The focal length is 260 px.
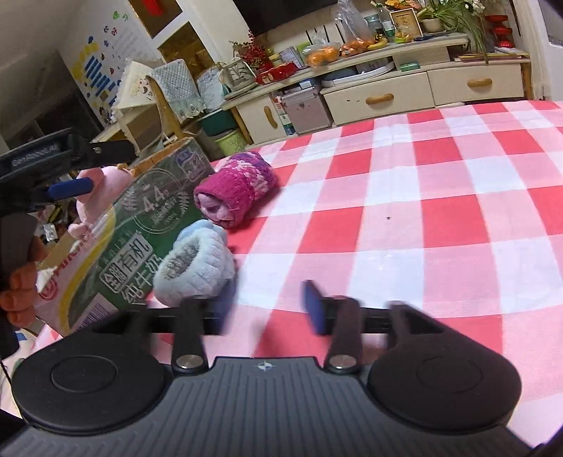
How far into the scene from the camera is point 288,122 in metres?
1.371

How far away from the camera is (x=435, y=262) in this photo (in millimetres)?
170

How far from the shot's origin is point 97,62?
189.5 centimetres

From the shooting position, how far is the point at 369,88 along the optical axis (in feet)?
3.425

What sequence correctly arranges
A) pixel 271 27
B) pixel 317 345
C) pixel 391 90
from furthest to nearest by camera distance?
pixel 271 27 > pixel 391 90 > pixel 317 345

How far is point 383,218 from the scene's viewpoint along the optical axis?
229mm

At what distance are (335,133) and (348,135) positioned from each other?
0.031 metres

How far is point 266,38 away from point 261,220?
1.488 meters

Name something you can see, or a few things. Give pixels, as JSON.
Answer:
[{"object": "blue sock roll", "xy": [195, 266]}]

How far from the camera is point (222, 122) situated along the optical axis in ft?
5.208

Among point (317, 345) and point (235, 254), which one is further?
point (235, 254)

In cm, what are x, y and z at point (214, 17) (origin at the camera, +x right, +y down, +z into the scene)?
(-35.4, -134.4, 127.2)

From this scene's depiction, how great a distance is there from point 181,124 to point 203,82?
1.146ft

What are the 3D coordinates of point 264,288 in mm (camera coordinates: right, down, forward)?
(-5, 58, 236)

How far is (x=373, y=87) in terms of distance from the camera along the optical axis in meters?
1.033

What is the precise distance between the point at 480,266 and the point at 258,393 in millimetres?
185

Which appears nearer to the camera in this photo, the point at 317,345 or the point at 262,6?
the point at 317,345

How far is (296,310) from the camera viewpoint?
0.662 feet
